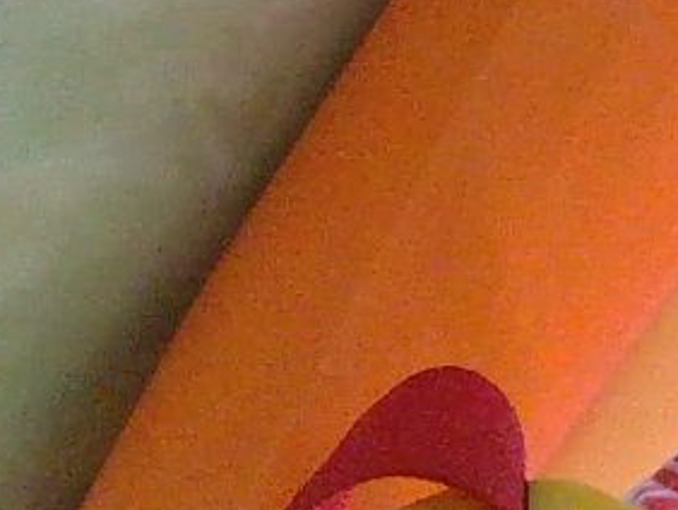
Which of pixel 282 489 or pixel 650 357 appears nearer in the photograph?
pixel 282 489

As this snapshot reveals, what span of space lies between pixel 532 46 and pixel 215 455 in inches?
2.77

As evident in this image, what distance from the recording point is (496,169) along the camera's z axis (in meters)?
0.124

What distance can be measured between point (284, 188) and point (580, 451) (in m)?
0.076

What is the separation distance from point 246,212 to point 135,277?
0.022 metres

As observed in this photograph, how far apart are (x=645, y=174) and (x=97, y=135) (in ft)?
0.238

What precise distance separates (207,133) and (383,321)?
0.040 metres

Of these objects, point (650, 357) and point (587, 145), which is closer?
point (587, 145)

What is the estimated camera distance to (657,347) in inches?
6.68

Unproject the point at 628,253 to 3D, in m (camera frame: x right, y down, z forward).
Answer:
(0.041, 0.000, 0.131)

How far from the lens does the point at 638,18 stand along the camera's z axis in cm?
11.8

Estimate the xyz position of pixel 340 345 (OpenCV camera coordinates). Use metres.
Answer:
(0.001, 0.012, 0.129)

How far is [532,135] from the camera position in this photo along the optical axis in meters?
0.123

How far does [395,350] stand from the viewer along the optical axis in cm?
12.8

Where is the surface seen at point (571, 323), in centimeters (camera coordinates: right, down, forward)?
(3.3, 1.0, 13.2)

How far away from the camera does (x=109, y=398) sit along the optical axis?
0.174 m

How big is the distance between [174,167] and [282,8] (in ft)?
0.092

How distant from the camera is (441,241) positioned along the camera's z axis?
0.414 feet

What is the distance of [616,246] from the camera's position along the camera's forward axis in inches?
5.08

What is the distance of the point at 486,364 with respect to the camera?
0.429 ft
